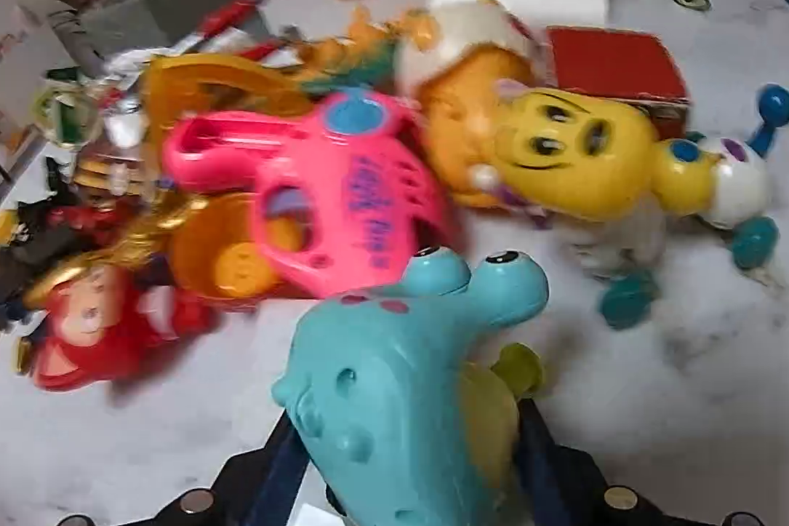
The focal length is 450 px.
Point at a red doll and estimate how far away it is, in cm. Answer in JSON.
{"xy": [105, 321], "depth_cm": 14.1}
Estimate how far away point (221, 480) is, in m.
0.08
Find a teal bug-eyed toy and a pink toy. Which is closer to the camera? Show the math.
Teal bug-eyed toy: at (408, 430), depth ~ 7.8 cm
Pink toy: at (339, 164), depth ~ 14.3 cm
Comparison: 7.8 < 14.3
Closer: teal bug-eyed toy
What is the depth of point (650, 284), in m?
0.12
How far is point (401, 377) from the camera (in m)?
0.08
